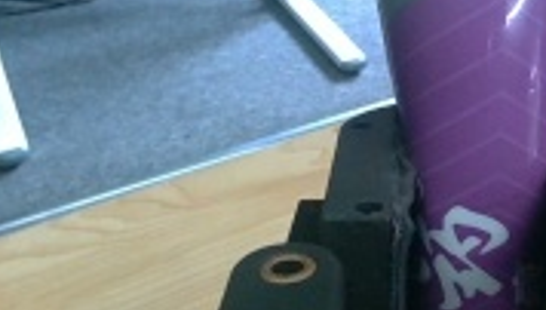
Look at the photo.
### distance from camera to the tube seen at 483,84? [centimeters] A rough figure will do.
8 centimeters.

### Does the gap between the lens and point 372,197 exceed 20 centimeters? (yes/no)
No.

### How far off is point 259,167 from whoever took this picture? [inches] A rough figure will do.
17 inches.

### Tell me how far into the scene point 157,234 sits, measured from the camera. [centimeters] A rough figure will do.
39 centimeters.

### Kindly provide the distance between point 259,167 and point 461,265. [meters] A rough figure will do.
0.34 meters.

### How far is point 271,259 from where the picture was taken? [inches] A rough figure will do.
3 inches.

